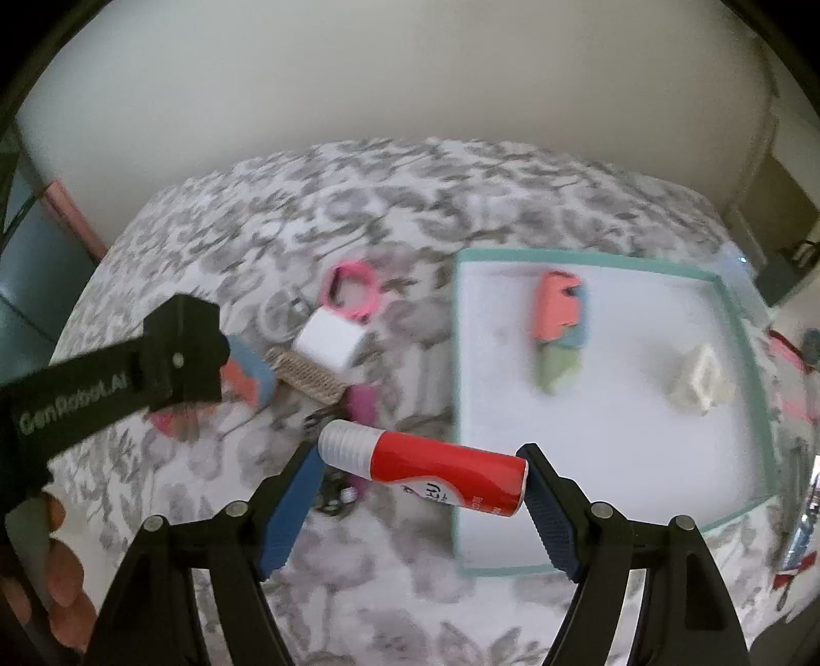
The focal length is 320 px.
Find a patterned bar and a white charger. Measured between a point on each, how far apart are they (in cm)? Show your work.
Patterned bar: at (308, 379), depth ≈ 22.5 cm
White charger: at (331, 341), depth ≈ 22.1 cm
Offset in the image plane ≈ 3.4 cm
Depth offset = 22.5 − 22.1 = 0.4 cm
Distance = √(offset in the image plane² + depth offset²) = √(3.4² + 0.4²) = 3.4 cm
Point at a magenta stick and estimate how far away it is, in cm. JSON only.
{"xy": [362, 405], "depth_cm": 21.7}
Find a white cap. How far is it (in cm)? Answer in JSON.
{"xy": [348, 448], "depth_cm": 10.3}
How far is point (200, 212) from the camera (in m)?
0.414
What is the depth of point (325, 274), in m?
0.290
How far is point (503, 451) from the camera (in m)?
0.198
